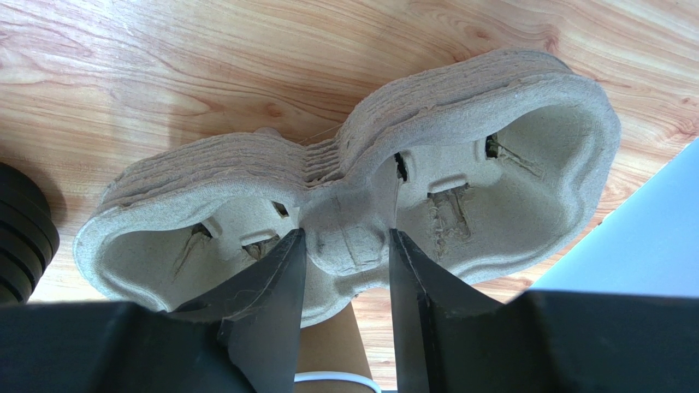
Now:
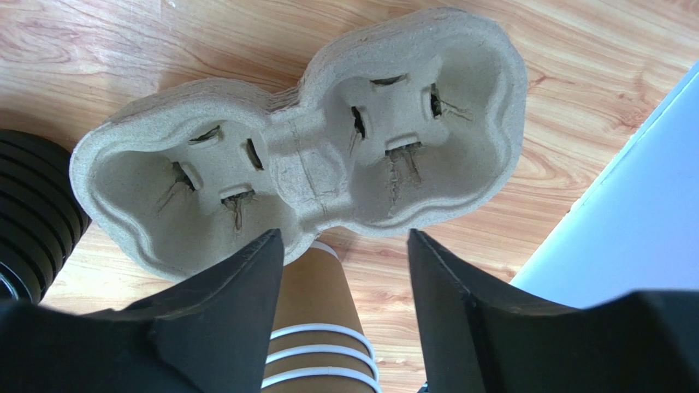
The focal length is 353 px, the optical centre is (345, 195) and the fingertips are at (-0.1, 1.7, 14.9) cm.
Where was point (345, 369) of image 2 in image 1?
out of view
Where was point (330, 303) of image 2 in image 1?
[344, 356]
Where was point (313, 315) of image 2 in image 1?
[327, 365]
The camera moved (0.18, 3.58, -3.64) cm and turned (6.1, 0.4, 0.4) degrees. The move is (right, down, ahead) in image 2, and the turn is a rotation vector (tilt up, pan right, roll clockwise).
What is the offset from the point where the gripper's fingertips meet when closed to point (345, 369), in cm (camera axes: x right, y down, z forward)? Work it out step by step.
Same point in image 1: out of view, so can't triangulate
Depth ≈ 19.1 cm
Right of the camera = (x - centre x) × depth / focal length = (345 - 345) × 19.1 / 353 = 0.0 cm
Down from the camera = (y - centre y) × depth / focal length = (369 - 195) × 19.1 / 353 = 9.4 cm
From the fingertips = (right, down, depth) - fingertips = (0.0, 9.4, 19.1) - (-0.1, 1.7, 14.9) = (0.1, 7.7, 4.2) cm
Between the fingers? no
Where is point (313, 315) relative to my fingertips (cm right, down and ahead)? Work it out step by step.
Same point in image 1: (327, 365)
Lens distortion: small
Corrected for the turn = (327, 365) rotated by (-6.1, -0.4, -0.4) degrees = (325, 414)
Parallax in y = 414 - 315 = 99 px
Pixels from centre = 414 - 195 = 219 px
Depth = (focal length × move down - pixels from centre × move ahead) / parallax = (353 × 3.58 - 219 × (-3.64)) / 99 = (1263.74 - (-797.16)) / 99 = 2060.9 / 99 = 20.8 cm
Right of the camera = (x - centre x) × depth / focal length = (313 - 345) × 20.8 / 353 = -1.9 cm
Down from the camera = (y - centre y) × depth / focal length = (315 - 195) × 20.8 / 353 = 7.1 cm
From the fingertips = (right, down, depth) - fingertips = (-1.9, 7.1, 20.8) - (-0.1, 1.7, 14.9) = (-1.8, 5.4, 5.9) cm
Between the fingers? no
